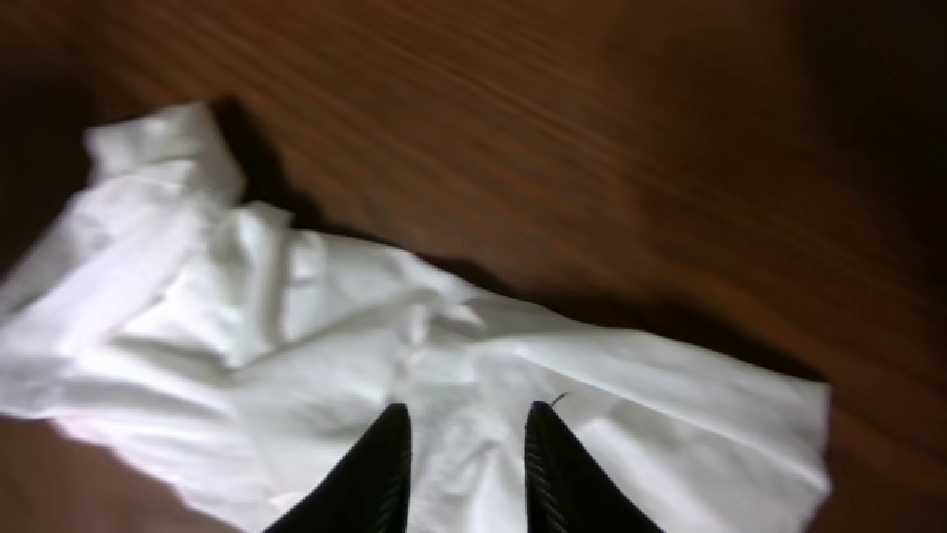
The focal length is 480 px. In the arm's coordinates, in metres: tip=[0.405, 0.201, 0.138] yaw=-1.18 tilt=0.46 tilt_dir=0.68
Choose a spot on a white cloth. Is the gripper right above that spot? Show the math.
White cloth: at (218, 335)
Going straight down, the gripper lands at: (511, 337)
Offset right in the picture ≈ -0.149 m
Offset up in the picture ≈ -0.001 m
Picture right, in the arm's axes = (cos(yaw), sin(yaw)) = (cos(-1.18), sin(-1.18)) = (0.381, -0.925)
Picture up, in the arm's axes = (-sin(yaw), cos(yaw)) = (0.925, 0.381)
Move = offset right * picture right + offset up * picture up = -0.149 * (0.381, -0.925) + (-0.001) * (0.925, 0.381) = (-0.058, 0.137) m
Goal = tip + move = (0.405, 0.201) + (-0.058, 0.137) = (0.347, 0.338) m
Distance to move = sqrt((-0.058)^2 + 0.137^2) = 0.149 m
Lined up (within 0.02 m)? 0.149 >= 0.02, so no
